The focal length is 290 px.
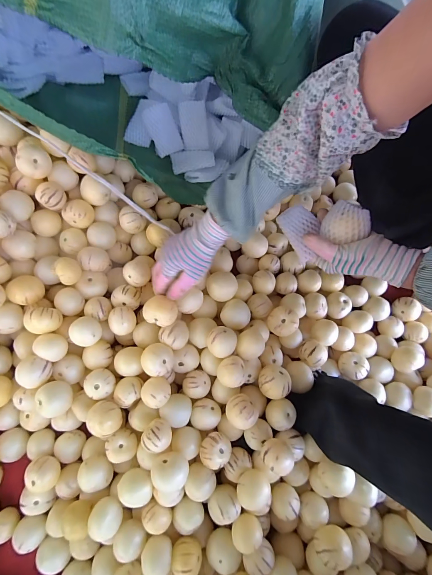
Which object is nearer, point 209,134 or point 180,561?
point 180,561

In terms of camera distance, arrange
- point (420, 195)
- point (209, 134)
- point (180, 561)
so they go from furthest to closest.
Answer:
point (209, 134)
point (420, 195)
point (180, 561)

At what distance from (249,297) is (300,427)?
9.29 inches

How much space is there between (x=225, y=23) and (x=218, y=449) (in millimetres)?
642

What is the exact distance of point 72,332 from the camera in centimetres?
47.7

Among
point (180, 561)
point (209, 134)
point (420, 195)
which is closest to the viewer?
point (180, 561)

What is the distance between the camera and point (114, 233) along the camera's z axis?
569mm

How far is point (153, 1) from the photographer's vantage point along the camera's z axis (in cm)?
36.5

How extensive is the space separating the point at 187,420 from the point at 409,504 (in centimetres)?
30.4

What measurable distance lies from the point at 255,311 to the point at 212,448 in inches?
9.26

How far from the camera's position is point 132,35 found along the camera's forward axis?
1.174 feet

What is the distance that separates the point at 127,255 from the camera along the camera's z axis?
1.942 feet

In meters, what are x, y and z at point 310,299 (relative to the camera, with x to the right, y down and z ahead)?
(0.186, 0.022, 0.582)

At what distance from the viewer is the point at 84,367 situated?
51.2 cm

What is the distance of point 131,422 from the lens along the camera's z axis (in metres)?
0.481

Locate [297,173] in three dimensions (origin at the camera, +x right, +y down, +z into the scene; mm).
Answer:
(96, -134, 342)

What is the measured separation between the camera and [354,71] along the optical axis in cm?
25.0

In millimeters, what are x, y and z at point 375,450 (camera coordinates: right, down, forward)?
(193, 197, 359)

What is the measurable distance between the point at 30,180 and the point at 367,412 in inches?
24.92

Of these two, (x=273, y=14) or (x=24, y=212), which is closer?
(x=273, y=14)

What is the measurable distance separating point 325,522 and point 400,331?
1.231 ft

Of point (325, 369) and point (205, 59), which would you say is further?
point (325, 369)

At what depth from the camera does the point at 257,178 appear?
0.368 metres
